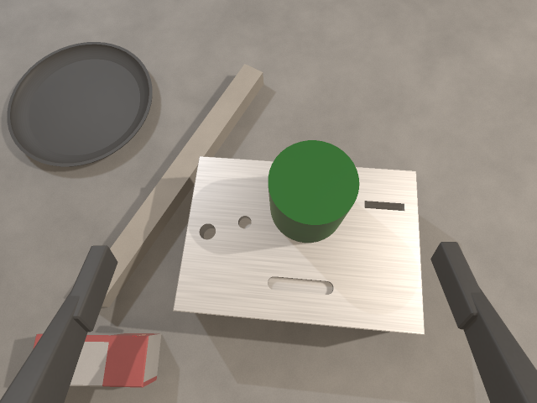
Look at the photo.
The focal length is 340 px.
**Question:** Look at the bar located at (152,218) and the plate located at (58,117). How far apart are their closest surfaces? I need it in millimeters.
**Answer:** 48 mm

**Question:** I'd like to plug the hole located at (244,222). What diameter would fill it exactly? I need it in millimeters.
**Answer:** 9 mm

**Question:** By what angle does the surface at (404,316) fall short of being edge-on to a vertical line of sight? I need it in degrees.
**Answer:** 90 degrees

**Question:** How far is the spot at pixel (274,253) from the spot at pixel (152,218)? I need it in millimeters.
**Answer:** 108 mm

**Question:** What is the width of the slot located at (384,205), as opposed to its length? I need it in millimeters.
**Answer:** 5 mm

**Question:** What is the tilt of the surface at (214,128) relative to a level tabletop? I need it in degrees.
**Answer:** 0 degrees

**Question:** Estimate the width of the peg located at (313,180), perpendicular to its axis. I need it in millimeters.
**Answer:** 49 mm

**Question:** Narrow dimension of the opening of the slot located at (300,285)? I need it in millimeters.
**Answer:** 8 mm

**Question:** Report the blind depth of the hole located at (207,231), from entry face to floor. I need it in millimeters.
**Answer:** 13 mm

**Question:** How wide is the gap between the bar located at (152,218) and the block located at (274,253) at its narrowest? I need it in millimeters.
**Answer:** 13 mm

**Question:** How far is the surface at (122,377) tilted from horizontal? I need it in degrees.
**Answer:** 0 degrees

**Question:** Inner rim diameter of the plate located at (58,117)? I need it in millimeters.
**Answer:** 127 mm

